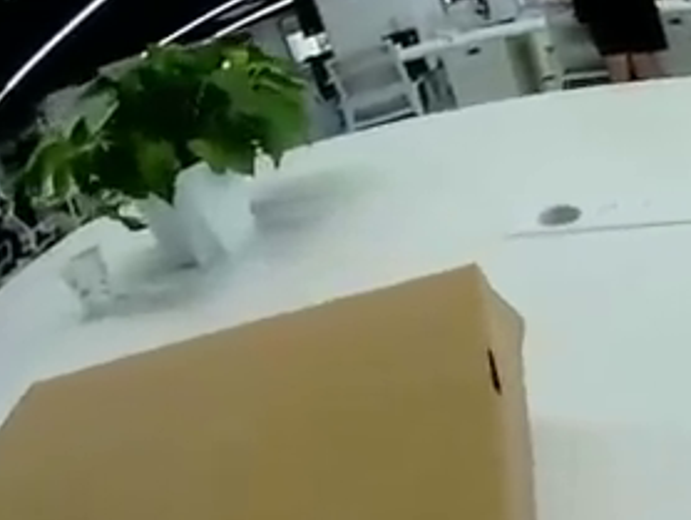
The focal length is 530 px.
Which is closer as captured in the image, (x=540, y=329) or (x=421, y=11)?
(x=540, y=329)

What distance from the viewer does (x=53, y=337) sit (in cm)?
70.1

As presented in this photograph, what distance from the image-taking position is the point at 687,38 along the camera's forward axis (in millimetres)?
2320

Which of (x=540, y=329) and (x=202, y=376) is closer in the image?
(x=202, y=376)

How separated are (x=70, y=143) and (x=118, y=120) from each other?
0.100 metres

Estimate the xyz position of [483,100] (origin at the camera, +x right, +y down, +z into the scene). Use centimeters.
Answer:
(81.0, -97.5, 300.2)

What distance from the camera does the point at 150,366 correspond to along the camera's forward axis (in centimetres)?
23.3

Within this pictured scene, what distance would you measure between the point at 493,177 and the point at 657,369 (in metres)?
0.382

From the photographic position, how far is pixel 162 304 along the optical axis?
0.623 m

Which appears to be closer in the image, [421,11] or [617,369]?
[617,369]

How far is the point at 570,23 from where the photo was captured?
2.588m

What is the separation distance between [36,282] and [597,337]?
4.327 feet

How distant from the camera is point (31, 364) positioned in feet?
2.093

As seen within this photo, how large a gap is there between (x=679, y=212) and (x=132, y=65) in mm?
573

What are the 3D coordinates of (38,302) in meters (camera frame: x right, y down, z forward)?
(-0.647, 0.071, 0.970)

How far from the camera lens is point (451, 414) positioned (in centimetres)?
14.1

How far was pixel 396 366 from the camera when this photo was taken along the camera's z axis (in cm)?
16.8
